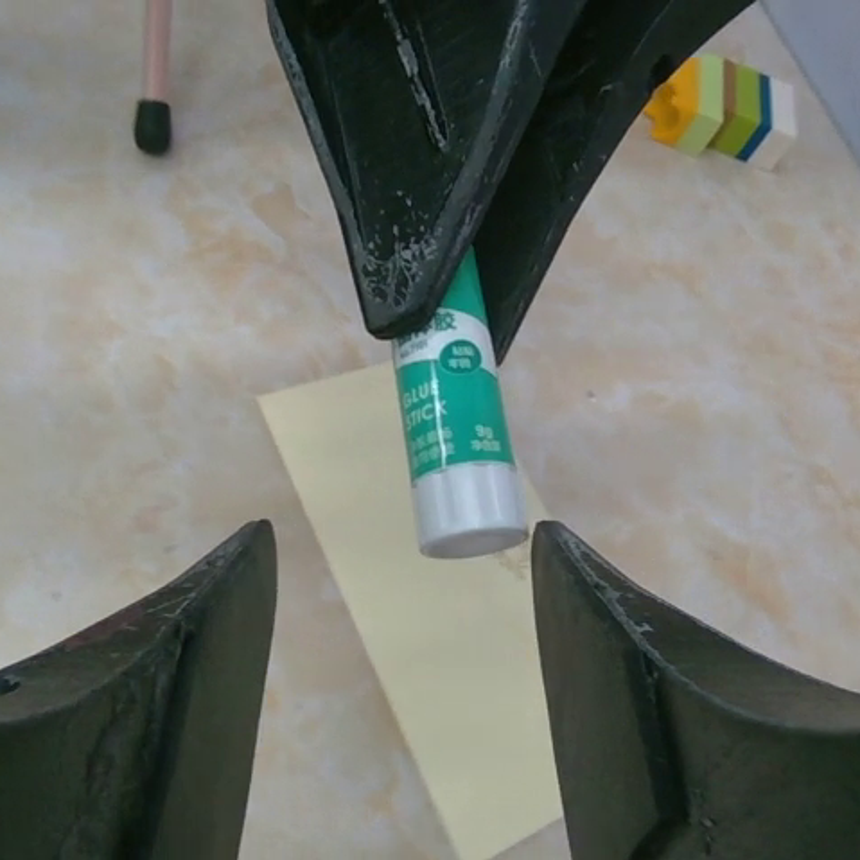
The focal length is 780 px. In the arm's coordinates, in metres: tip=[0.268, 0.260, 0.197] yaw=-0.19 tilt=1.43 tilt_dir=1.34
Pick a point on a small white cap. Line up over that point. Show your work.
Small white cap: pixel (471, 501)
Spot straight below the gripper: (405, 543)
Error right in the picture: about 0.005 m
Error up in the picture: about -0.002 m
Picture right, in the arm's axes = (cos(yaw), sin(yaw)) = (cos(-0.19), sin(-0.19)) = (0.982, -0.189)
Picture up, in the arm's axes = (-sin(yaw), cos(yaw)) = (0.189, 0.982)
Move = error right * picture right + error up * picture up = 0.005 * (0.982, -0.189) + (-0.002) * (0.189, 0.982) = (0.005, -0.003) m
Target = tip + move = (0.268, 0.260) + (0.005, -0.003) = (0.273, 0.257) m
Distance to move = sqrt(0.005^2 + (-0.003)^2) = 0.006 m
Lined up to begin with (within 0.02 m)? 0.006 < 0.02, so yes
